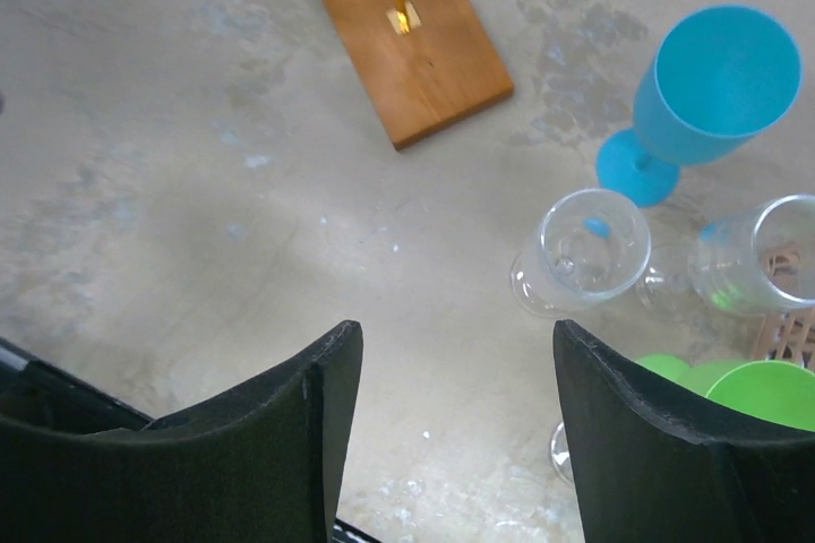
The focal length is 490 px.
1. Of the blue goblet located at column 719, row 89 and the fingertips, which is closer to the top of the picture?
the blue goblet located at column 719, row 89
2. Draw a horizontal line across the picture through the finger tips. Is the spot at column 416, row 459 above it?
no
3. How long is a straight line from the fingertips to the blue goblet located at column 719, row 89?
11.1 in
